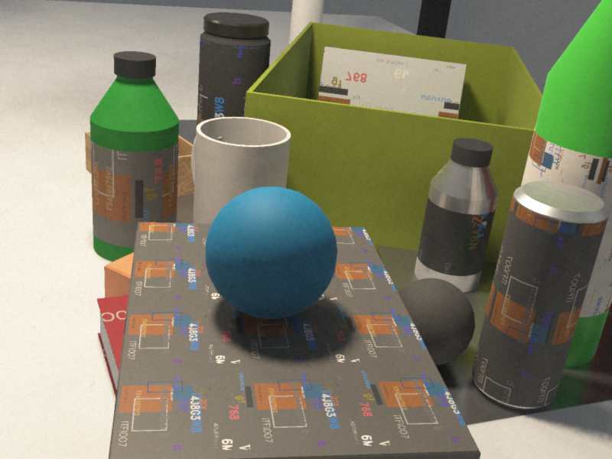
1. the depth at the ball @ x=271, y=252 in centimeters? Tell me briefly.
Looks like 34.0 centimetres.
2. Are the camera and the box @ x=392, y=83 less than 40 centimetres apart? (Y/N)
N.
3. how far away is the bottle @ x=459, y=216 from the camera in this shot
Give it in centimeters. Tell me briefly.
Close to 55.6 centimetres.
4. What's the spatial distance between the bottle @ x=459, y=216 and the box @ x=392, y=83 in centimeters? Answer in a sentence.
It's about 35.8 centimetres.
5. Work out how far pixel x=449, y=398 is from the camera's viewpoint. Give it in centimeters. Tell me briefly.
33.3 centimetres from the camera.
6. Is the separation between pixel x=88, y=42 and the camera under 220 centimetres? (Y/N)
Y.
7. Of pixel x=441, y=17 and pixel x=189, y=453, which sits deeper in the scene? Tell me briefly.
Looks like pixel x=441, y=17.
